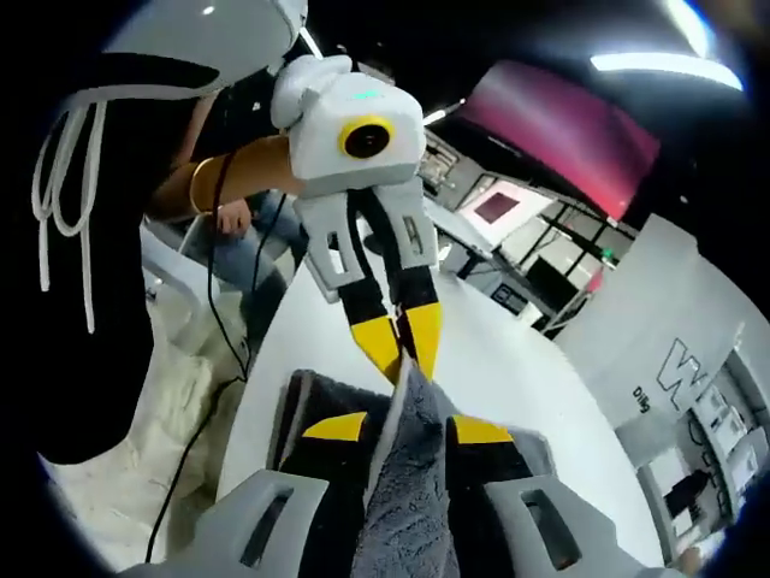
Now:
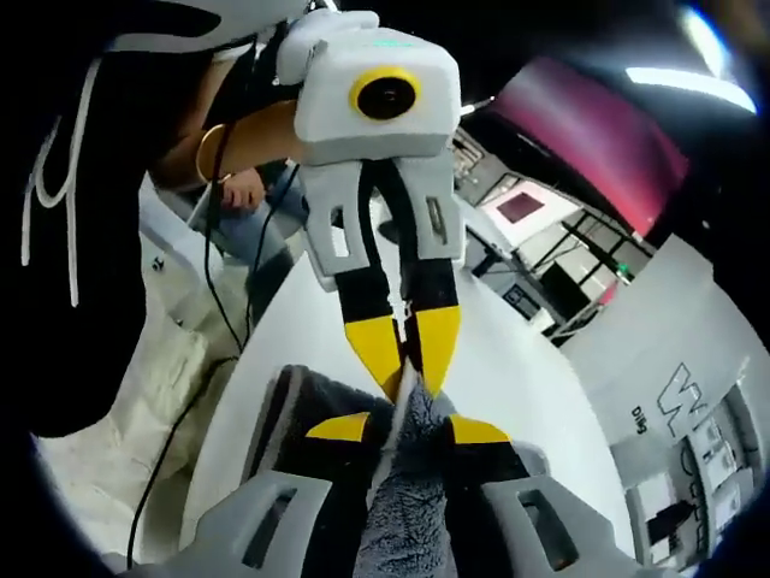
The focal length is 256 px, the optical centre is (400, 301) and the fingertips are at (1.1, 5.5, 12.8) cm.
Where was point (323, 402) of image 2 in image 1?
[330, 401]
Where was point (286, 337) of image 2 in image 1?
[292, 347]
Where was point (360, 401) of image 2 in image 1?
[362, 398]
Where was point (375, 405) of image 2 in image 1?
[379, 399]
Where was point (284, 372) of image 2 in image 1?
[294, 377]
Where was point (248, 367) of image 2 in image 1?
[260, 377]
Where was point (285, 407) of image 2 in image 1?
[298, 408]
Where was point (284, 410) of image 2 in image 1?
[297, 411]
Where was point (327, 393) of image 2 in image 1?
[334, 392]
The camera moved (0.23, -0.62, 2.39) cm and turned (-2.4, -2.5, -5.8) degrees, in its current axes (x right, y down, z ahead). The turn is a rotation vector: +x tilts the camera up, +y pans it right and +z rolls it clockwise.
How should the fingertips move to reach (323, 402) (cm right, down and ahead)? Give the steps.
In image 1: (330, 401)
Lens distortion: small
Without the rotation = (330, 401) rotated by (2.4, 2.5, 5.8) degrees = (334, 381)
Parallax in y = 381 - 402 = -21 px
Pixels from centre = 381 - 301 = 80 px
Depth = (focal length × move down - pixels from centre × move ahead) / parallax = (256 × (-0.62) - 80 × 2.39) / (-21) = (-158.72 - 191.2) / (-21) = -349.92 / (-21) = 16.7 cm
Right of the camera ≈ -5.5 cm
Down from the camera ≈ 7.3 cm
From the fingertips = (right, down, depth) - fingertips = (-5.5, 7.3, 16.7) - (1.1, 5.5, 12.8) = (-6.6, 1.8, 3.9) cm
Would the fingertips close on that exact spot? no
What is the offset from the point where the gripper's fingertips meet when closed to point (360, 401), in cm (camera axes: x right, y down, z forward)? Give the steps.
In image 1: (362, 398)
Lens distortion: small
Without the rotation = (362, 398) rotated by (2.4, 2.5, 5.8) degrees = (365, 382)
Parallax in y = 382 - 401 = -19 px
Pixels from centre = 382 - 301 = 81 px
Depth = (focal length × move down - pixels from centre × move ahead) / parallax = (256 × (-0.62) - 81 × 2.39) / (-19) = (-158.72 - 193.59) / (-19) = -352.31 / (-19) = 18.5 cm
Right of the camera ≈ -3.1 cm
Down from the camera ≈ 7.8 cm
From the fingertips = (right, down, depth) - fingertips = (-3.1, 7.8, 18.5) - (1.1, 5.5, 12.8) = (-4.2, 2.3, 5.7) cm
Would the fingertips close on that exact spot? no
